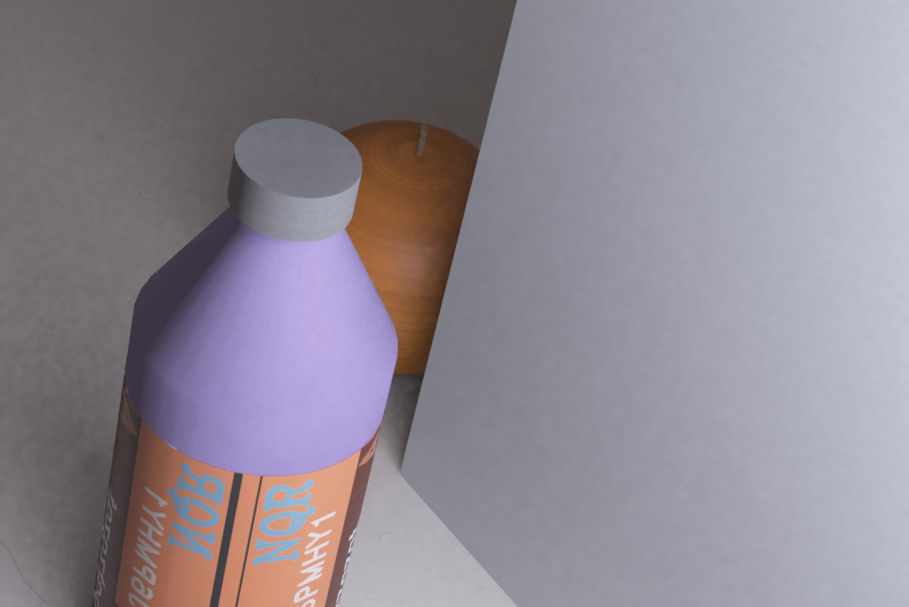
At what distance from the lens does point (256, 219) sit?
554 mm

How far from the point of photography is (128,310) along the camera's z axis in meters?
0.775

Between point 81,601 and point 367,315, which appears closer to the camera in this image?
point 367,315

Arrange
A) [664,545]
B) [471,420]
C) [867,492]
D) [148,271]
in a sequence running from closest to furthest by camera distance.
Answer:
1. [867,492]
2. [664,545]
3. [471,420]
4. [148,271]

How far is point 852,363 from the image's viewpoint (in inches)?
22.27

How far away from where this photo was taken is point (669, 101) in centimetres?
59.2

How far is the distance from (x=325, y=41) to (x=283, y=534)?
1.154 ft

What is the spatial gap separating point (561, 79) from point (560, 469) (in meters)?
0.115

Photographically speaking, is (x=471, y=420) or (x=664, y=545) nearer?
(x=664, y=545)

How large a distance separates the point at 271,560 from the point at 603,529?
0.107 m

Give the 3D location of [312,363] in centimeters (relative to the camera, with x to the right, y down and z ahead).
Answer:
(-3.3, 1.4, 56.9)

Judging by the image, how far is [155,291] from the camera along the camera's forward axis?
22.99 inches

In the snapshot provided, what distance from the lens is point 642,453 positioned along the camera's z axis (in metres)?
0.640

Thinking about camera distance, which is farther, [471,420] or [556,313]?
[471,420]

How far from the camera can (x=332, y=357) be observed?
22.49 inches

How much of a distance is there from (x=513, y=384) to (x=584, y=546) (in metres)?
0.050

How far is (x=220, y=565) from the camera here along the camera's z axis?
60.0 centimetres

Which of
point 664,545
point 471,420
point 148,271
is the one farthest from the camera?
point 148,271

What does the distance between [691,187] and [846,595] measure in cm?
10.7

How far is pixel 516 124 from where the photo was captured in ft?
2.116

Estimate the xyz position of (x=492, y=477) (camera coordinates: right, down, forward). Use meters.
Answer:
(0.011, 0.051, 0.701)

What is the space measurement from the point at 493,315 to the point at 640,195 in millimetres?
82

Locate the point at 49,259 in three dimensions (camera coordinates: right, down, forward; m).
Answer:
(-0.132, -0.014, 0.786)
